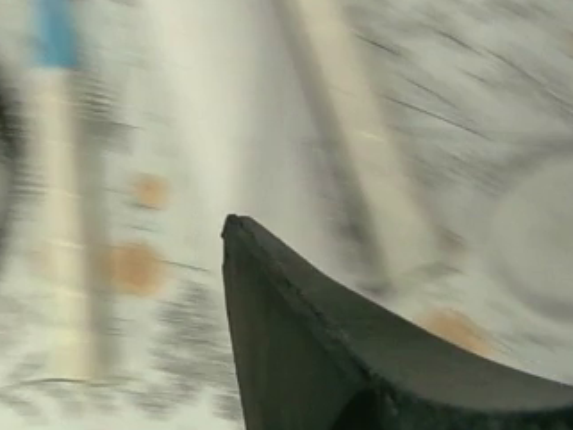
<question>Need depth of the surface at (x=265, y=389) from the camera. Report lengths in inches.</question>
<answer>5 inches.</answer>
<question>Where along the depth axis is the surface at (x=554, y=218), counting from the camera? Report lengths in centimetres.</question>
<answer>34 centimetres.</answer>
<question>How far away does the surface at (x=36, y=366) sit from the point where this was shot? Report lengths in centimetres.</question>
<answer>41 centimetres.</answer>
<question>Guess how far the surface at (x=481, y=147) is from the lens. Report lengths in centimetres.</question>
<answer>35 centimetres.</answer>
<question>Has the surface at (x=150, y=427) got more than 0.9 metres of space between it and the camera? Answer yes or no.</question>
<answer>No.</answer>
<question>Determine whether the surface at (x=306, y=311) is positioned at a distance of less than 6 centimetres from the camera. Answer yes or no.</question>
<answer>No.</answer>
